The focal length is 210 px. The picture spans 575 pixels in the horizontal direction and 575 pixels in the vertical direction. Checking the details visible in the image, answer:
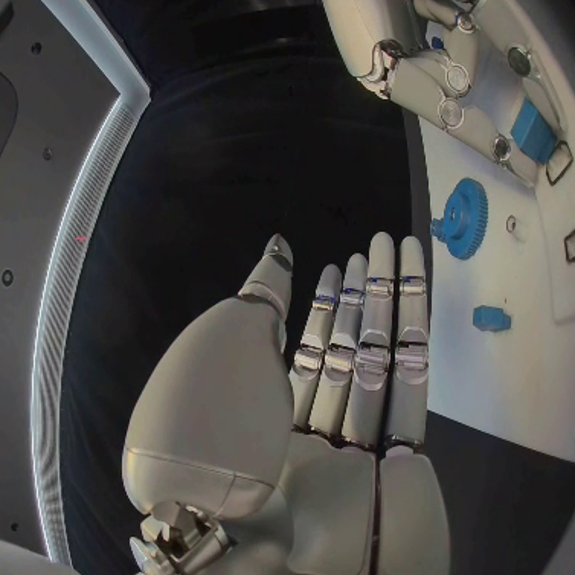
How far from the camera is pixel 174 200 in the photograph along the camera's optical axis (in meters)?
0.778

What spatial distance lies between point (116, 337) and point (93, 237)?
624mm

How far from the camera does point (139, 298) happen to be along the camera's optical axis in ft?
2.366

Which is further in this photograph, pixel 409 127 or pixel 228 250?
pixel 228 250

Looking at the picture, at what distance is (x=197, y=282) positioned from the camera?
680mm

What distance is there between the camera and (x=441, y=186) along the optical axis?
223 mm

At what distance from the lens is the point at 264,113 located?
0.756 m

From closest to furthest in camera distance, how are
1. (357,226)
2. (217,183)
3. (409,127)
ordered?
(409,127)
(357,226)
(217,183)

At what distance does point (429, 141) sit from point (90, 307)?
1.396m

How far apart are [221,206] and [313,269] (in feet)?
1.258

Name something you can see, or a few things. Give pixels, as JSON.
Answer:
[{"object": "blue block", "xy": [534, 134]}]

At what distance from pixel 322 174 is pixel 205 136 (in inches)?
22.26

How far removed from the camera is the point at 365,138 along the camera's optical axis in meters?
0.652

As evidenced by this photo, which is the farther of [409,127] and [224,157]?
[224,157]

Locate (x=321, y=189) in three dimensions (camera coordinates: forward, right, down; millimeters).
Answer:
(651, 111, -255)

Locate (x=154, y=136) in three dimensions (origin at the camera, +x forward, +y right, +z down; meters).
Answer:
(0.931, -0.737, -0.720)

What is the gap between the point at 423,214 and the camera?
0.898 ft

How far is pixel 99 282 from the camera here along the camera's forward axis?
802 mm
